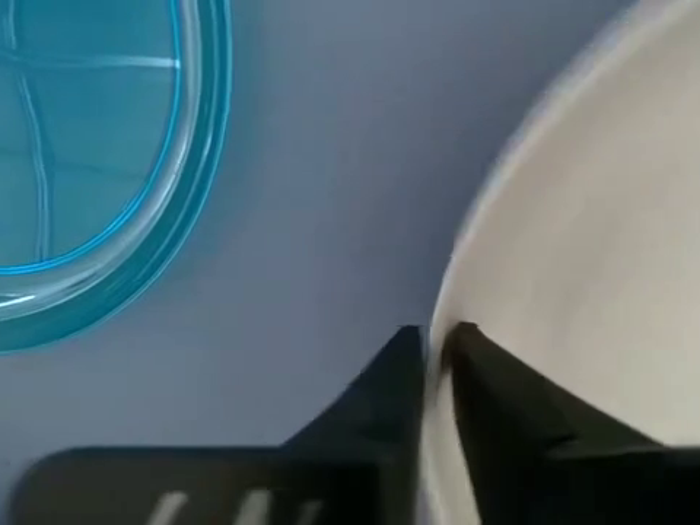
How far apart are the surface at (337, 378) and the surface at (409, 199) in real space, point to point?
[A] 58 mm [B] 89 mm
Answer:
A
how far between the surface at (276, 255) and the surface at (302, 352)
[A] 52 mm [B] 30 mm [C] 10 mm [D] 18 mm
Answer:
B
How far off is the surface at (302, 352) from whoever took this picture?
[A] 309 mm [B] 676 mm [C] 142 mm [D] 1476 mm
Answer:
C
